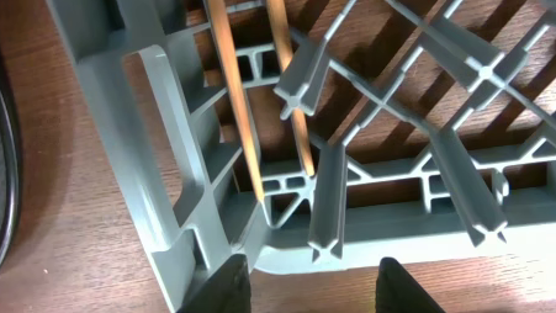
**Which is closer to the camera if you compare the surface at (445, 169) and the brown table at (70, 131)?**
The surface at (445, 169).

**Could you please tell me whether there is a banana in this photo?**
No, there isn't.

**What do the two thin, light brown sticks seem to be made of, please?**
Wood or bamboo

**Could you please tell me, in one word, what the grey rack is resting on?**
Table

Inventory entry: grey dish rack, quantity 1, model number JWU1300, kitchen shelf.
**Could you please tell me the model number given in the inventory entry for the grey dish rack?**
The model number is JWU1300.

